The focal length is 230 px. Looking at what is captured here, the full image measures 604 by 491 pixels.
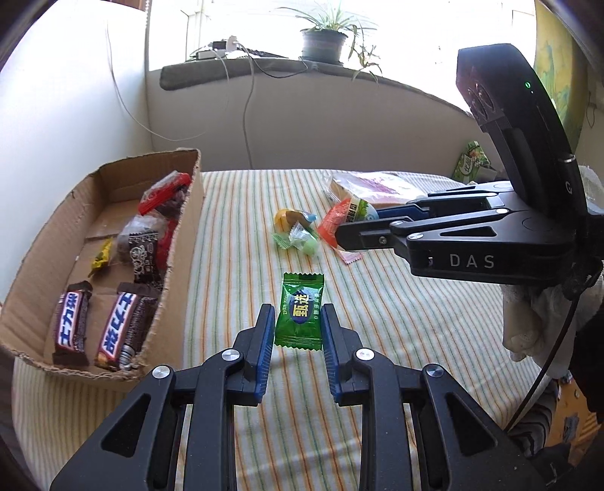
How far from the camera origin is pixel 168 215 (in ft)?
0.632

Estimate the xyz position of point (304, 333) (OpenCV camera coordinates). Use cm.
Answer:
(0.4, 4.2, 11.3)

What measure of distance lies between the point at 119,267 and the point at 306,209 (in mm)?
220

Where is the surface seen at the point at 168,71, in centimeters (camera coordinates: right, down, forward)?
(-34.6, -47.8, 40.6)

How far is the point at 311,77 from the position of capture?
1.659ft

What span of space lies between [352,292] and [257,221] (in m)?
0.127

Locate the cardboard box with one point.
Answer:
(181, 264)

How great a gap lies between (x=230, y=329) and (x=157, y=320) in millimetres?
72

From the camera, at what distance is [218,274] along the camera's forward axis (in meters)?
0.196

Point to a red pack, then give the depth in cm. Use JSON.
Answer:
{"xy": [166, 192], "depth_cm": 17.7}

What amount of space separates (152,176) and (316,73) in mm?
522

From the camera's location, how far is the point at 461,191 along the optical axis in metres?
0.136

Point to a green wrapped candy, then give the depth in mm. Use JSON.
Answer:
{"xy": [300, 313], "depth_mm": 119}

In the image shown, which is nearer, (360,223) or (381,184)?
(360,223)

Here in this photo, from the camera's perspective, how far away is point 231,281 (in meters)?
0.193

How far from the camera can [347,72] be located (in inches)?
20.03

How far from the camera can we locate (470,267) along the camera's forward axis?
0.071m

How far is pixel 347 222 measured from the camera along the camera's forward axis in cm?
16.0

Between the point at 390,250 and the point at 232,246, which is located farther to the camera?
the point at 390,250

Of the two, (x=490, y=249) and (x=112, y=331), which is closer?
(x=490, y=249)
